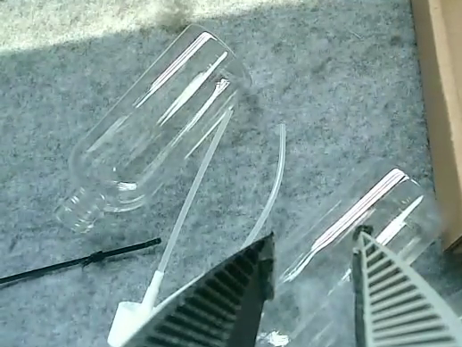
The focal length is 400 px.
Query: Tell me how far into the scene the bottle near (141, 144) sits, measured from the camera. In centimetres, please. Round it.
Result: Approx. 22 centimetres
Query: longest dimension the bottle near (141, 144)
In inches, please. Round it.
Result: Approx. 5 inches
